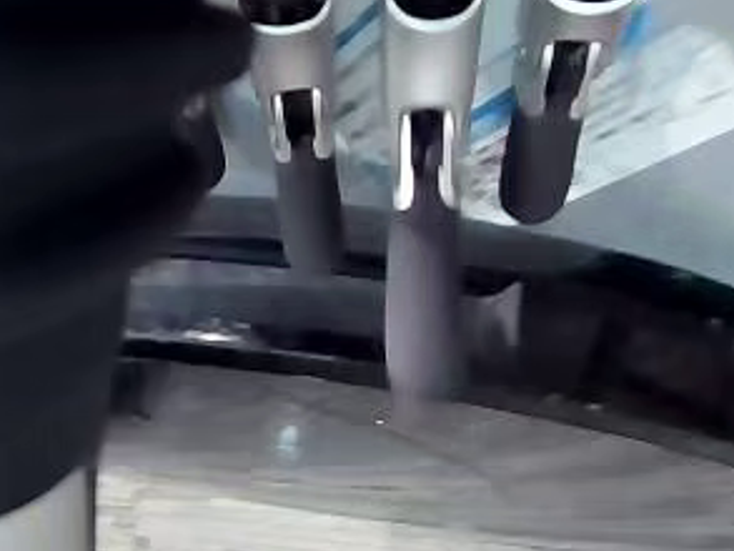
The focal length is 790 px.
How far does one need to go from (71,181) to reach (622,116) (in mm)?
162

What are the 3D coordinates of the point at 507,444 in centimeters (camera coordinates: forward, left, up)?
(26.5, -4.6, -5.6)

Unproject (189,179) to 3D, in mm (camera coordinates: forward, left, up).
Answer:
(72, 16, 9)

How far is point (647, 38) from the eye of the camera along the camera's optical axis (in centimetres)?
17.5

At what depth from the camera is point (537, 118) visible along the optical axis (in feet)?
0.488

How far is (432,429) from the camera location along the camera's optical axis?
26.4 centimetres

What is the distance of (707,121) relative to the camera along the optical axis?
0.195 m

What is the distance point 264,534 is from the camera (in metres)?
1.199

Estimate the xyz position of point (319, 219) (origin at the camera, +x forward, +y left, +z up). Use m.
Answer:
(0.167, 0.010, 0.012)

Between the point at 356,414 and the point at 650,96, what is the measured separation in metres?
0.137

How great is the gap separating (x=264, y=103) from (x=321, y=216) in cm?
3.4

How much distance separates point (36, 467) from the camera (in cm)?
7.7

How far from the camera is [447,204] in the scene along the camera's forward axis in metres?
0.156

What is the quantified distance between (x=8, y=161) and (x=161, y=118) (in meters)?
0.013

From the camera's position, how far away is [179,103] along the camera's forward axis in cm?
6.7

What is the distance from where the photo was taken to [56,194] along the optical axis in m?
0.062
